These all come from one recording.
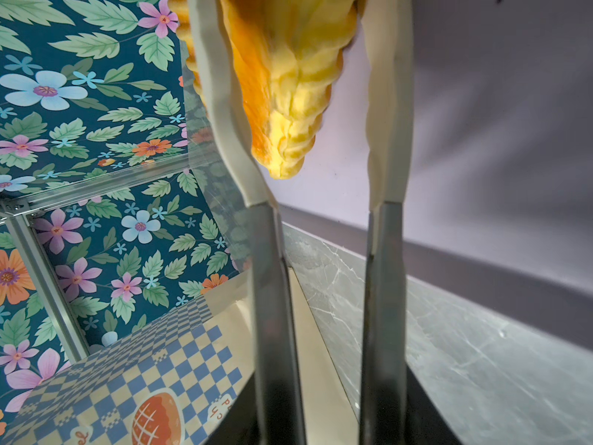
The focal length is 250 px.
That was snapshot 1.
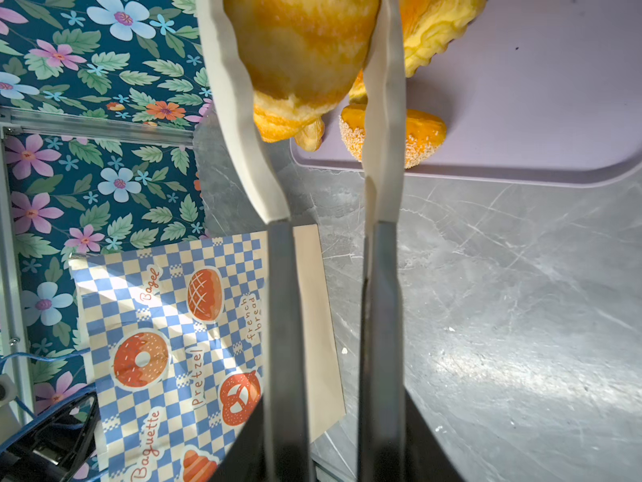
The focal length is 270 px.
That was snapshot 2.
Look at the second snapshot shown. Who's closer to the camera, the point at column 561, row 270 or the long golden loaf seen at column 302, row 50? the long golden loaf seen at column 302, row 50
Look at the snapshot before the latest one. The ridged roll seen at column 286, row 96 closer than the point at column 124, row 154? yes
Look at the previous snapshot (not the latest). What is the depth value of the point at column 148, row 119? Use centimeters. 57.1 cm
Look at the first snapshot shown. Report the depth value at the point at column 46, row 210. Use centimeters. 70.8 cm
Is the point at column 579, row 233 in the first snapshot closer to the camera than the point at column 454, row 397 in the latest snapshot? yes
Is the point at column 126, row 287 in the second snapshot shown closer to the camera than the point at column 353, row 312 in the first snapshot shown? no
